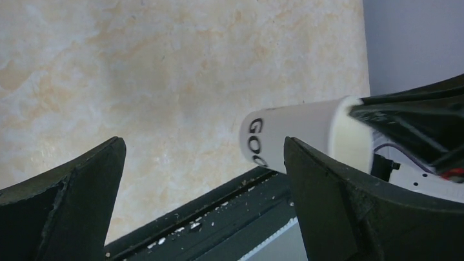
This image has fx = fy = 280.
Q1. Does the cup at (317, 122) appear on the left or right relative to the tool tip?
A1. Right.

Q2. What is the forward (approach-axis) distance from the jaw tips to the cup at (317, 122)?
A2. 5.9 centimeters.

